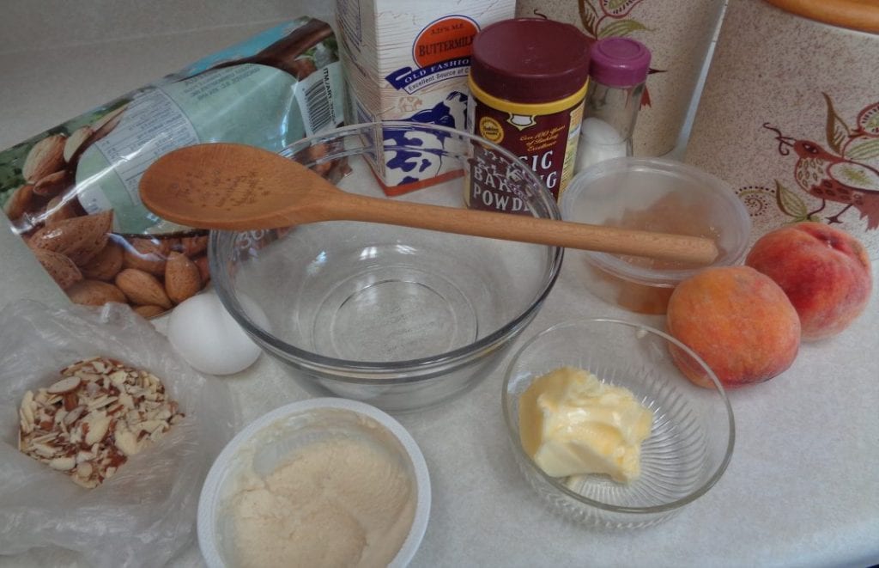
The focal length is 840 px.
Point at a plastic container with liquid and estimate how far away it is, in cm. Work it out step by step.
Pixel: (657, 213)
Endpoints: (566, 252), (743, 207)
Span in the image = √((743 - 566)² + (252 - 207)²) = 183 px
True span ≈ 11.0 cm
Depth = focal length × true span / span in the image = 840 × 11.0 / 183 = 50.5 cm
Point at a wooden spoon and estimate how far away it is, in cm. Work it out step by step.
Pixel: (312, 200)
Endpoints: (144, 179), (716, 253)
Span in the image = √((716 - 144)² + (253 - 179)²) = 577 px
True span ≈ 28.2 cm
Depth = focal length × true span / span in the image = 840 × 28.2 / 577 = 41.1 cm
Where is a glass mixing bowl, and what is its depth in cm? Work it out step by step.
Pixel: (389, 275)
Endpoints: (230, 312), (557, 217)
Span in the image = √((557 - 230)² + (312 - 217)²) = 341 px
True span ≈ 20.0 cm
Depth = focal length × true span / span in the image = 840 × 20.0 / 341 = 49.3 cm
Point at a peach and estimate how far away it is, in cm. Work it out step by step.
Pixel: (734, 326)
Endpoints: (669, 302), (797, 349)
Span in the image = √((797 - 669)² + (349 - 302)²) = 136 px
True span ≈ 6.9 cm
Depth = focal length × true span / span in the image = 840 × 6.9 / 136 = 42.6 cm
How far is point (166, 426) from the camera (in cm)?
41.1
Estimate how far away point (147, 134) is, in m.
0.463
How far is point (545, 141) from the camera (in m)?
0.472
